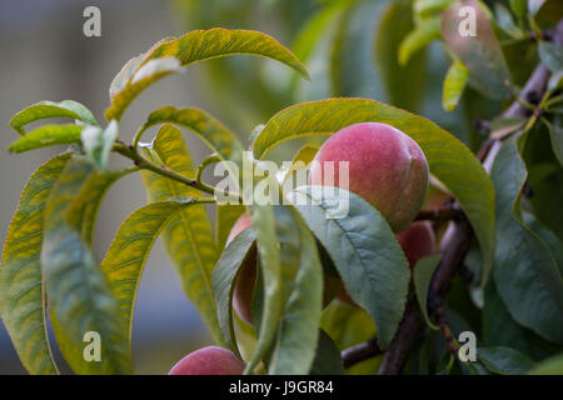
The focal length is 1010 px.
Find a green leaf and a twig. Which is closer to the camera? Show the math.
Green leaf: at (417, 129), depth ≈ 49.3 cm
Twig: at (439, 214), depth ≈ 55.0 cm
Depths: 49.3 < 55.0
Closer: green leaf
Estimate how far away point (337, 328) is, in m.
0.593
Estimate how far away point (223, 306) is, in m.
0.454
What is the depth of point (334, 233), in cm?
43.2
